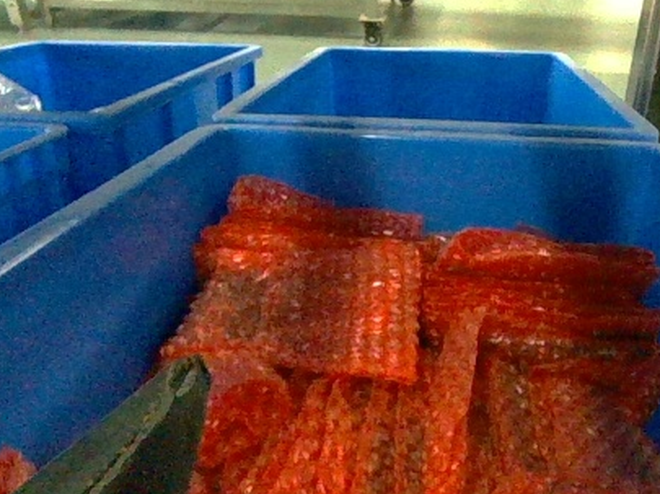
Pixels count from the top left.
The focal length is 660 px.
Report the distance the large blue bin at column 23, row 348 lies ahead of the fingertips along the gripper's heading. -> I'd say 13.2 centimeters.
